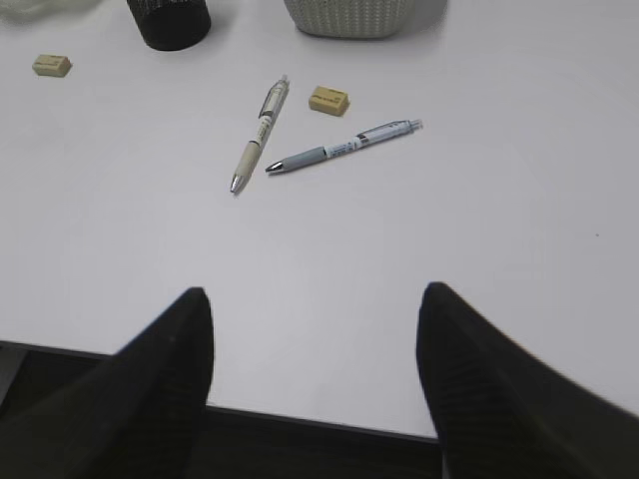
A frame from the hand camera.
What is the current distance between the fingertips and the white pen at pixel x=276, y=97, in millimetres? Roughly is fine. 375
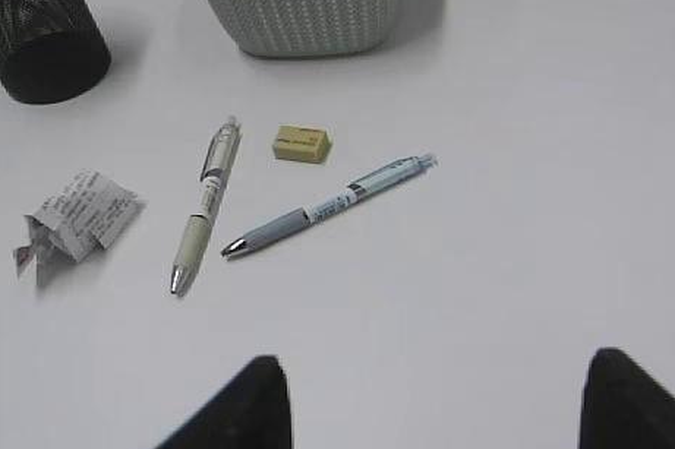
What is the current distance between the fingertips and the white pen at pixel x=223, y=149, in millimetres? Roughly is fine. 388
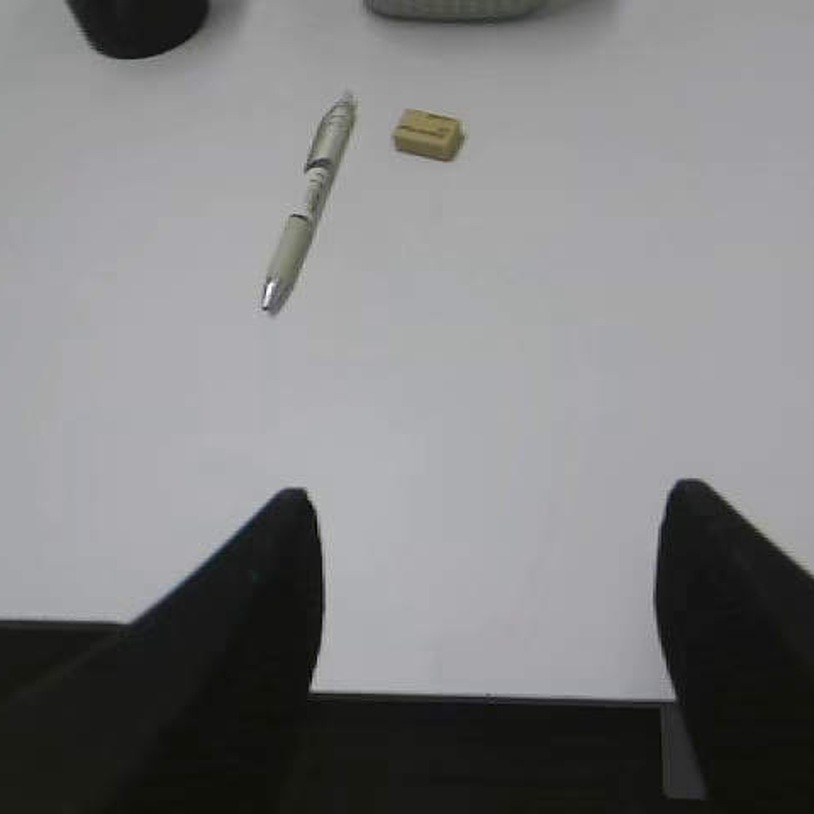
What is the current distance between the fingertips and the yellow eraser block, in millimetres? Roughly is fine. 351
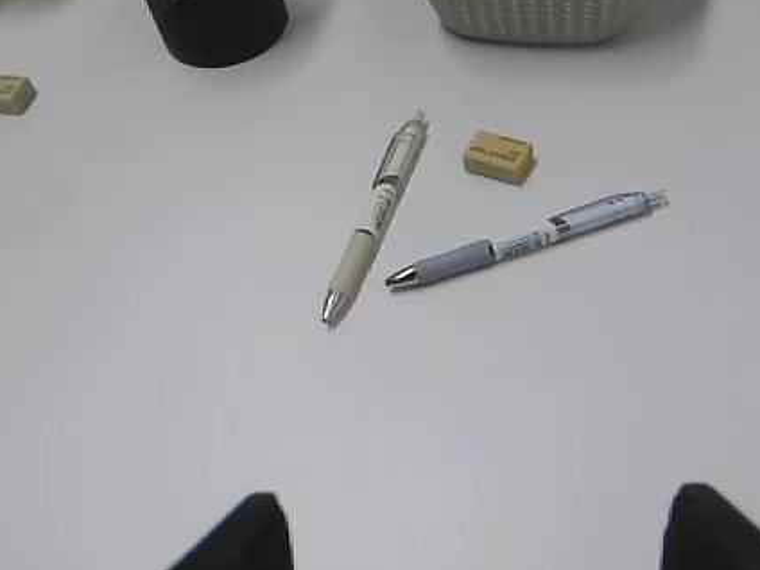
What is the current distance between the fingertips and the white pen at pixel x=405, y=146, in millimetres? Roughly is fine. 376
